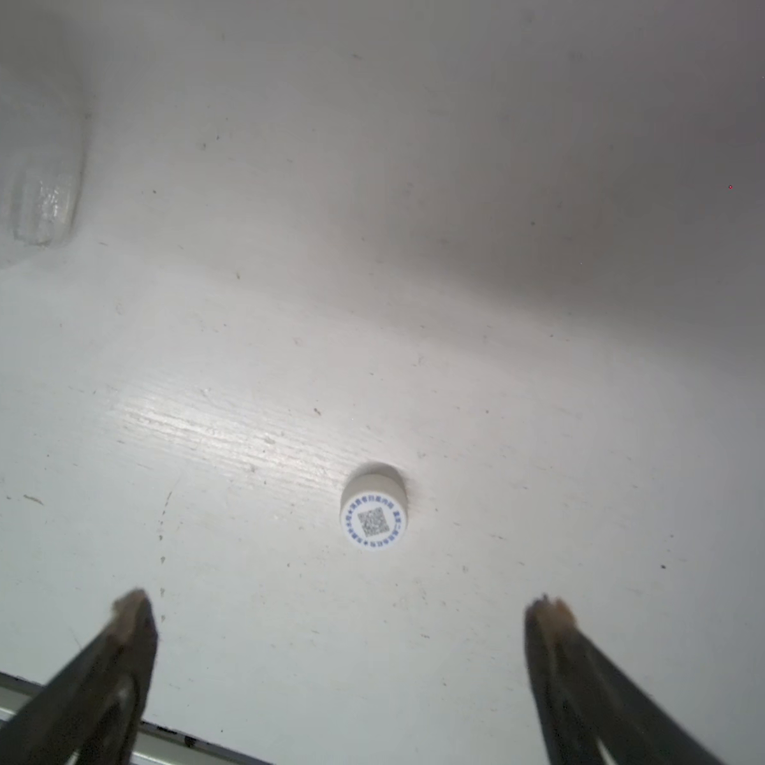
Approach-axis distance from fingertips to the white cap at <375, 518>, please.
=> 0.080 m
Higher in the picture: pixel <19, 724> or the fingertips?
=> The fingertips
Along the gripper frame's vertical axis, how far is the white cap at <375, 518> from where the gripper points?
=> Down 0.046 m
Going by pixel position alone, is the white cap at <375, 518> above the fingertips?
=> Yes
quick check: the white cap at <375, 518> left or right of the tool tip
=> Right
